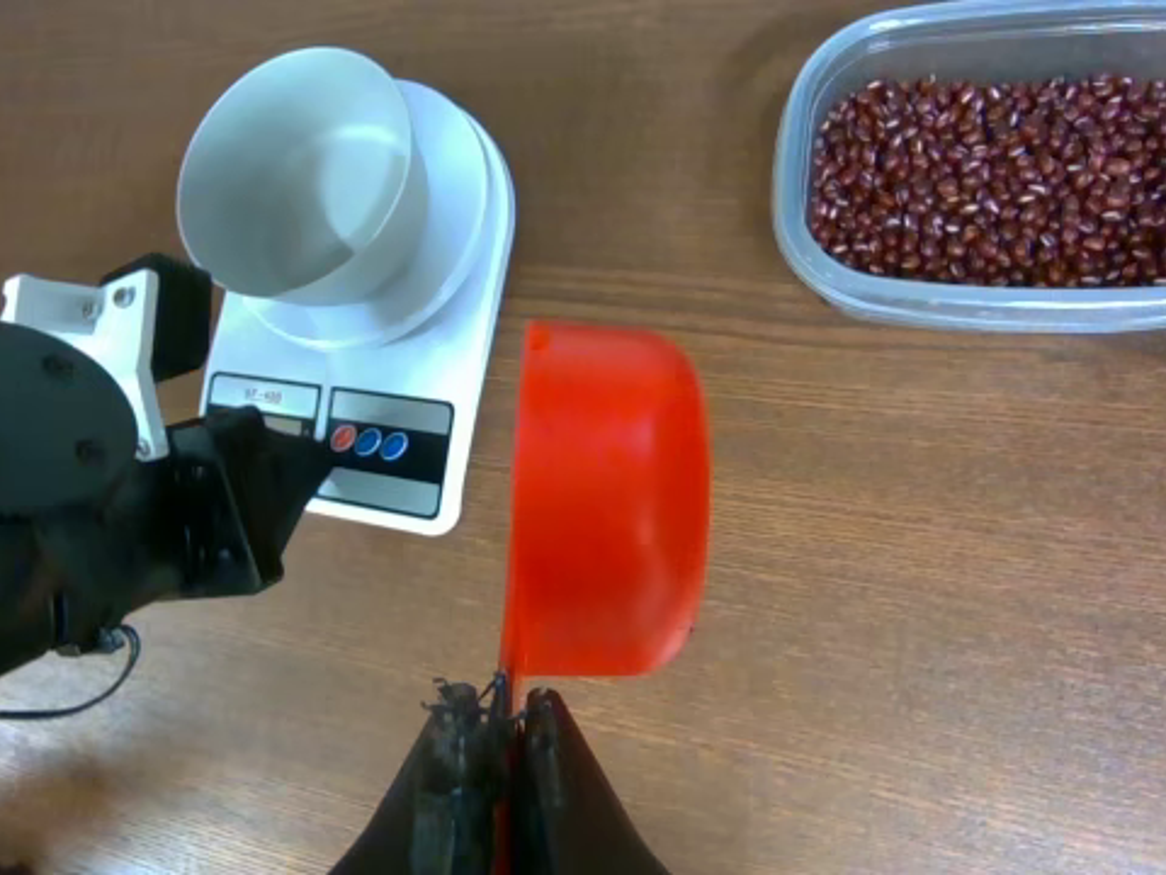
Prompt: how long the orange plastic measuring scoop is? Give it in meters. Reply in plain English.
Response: About 0.045 m.

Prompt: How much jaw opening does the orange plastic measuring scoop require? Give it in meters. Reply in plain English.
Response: About 0.025 m.

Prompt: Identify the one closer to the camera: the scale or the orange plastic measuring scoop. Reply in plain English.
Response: I'd say the orange plastic measuring scoop.

